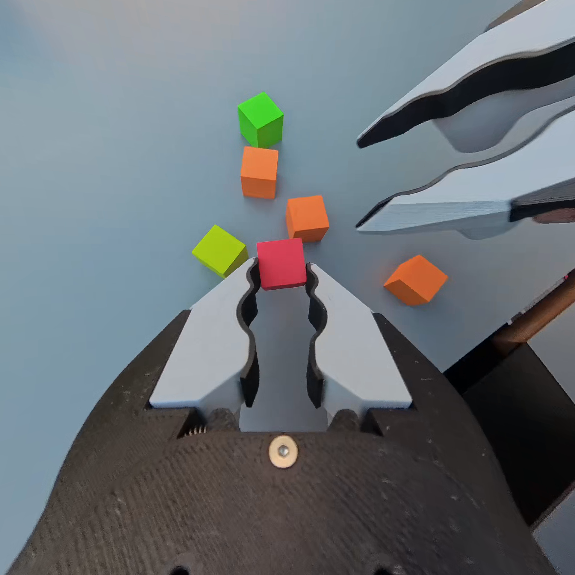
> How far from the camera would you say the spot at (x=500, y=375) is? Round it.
19 cm
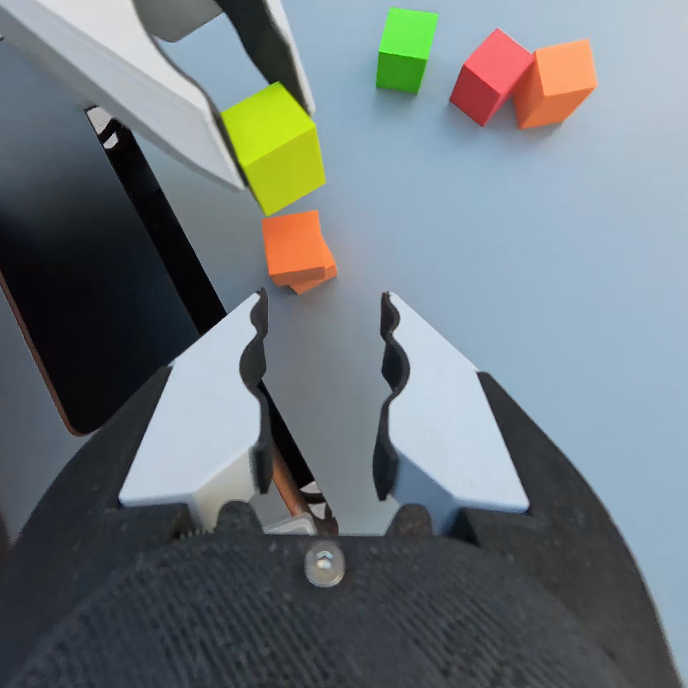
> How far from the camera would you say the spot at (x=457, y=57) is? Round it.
19 cm
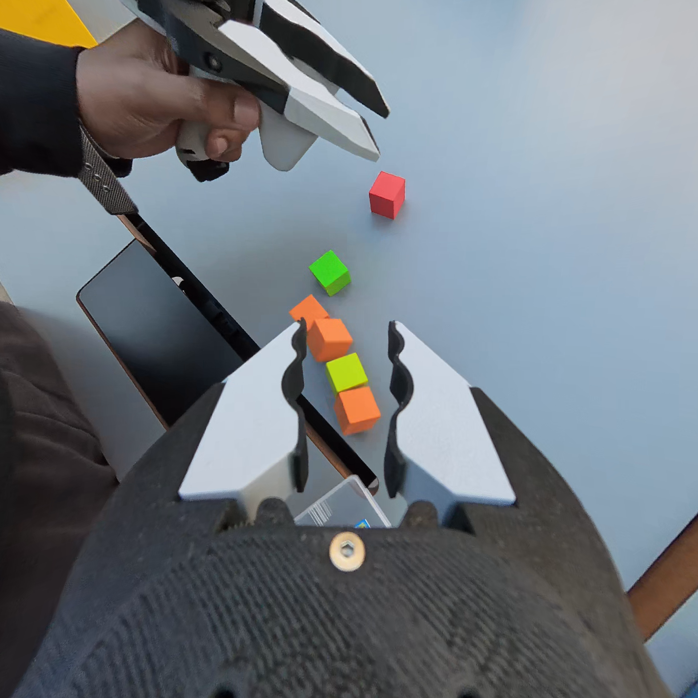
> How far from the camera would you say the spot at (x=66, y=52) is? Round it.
17 cm
